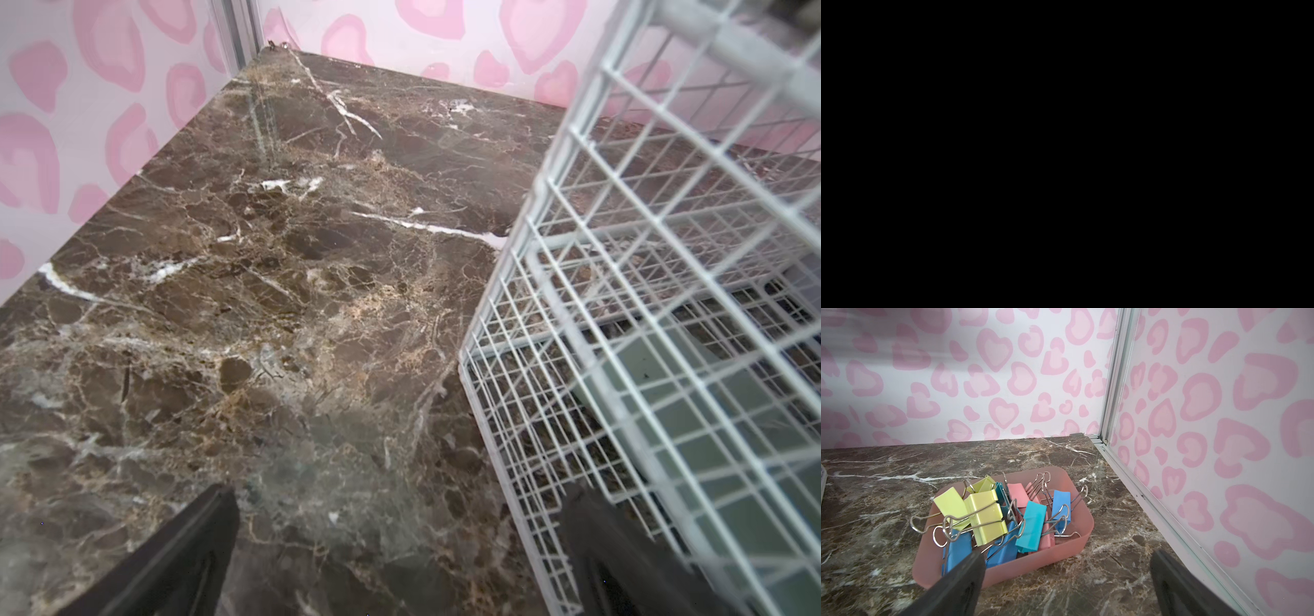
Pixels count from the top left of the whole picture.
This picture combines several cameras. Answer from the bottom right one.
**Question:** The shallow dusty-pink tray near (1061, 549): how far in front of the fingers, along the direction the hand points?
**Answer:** roughly 65 millimeters

